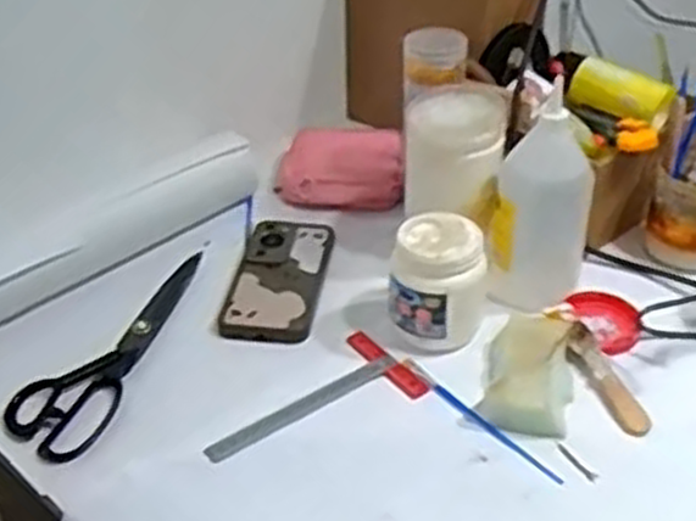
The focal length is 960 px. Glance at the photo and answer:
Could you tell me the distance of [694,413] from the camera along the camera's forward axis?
0.718 metres

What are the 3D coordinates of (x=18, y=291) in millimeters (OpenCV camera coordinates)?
(-279, 26, 819)

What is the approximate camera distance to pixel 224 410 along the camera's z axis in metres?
0.732

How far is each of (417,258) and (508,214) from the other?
10.1 cm

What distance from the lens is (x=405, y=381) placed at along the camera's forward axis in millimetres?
754

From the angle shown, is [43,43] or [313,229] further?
[313,229]

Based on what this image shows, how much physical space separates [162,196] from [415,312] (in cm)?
29.2

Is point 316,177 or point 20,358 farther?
point 316,177

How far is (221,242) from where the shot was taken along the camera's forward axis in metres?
0.916

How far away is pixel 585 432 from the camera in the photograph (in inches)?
27.82

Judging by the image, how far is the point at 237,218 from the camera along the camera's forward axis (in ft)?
3.138

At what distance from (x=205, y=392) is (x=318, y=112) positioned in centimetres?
43.2

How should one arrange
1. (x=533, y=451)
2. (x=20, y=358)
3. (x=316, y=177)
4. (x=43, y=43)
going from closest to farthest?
(x=533, y=451) → (x=43, y=43) → (x=20, y=358) → (x=316, y=177)

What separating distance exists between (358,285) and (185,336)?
0.527 ft

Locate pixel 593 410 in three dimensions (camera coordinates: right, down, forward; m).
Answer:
(0.184, 0.113, 0.719)

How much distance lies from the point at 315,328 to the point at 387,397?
0.341 ft

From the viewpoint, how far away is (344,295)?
84.9cm

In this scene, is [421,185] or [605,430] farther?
[421,185]

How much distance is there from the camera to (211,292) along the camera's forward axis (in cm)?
84.7

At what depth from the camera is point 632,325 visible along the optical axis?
0.803 m

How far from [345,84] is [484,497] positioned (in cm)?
57.1

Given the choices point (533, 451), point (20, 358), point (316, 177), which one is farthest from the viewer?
point (316, 177)

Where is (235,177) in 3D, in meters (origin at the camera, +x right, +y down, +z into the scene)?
(-0.113, -0.085, 0.974)
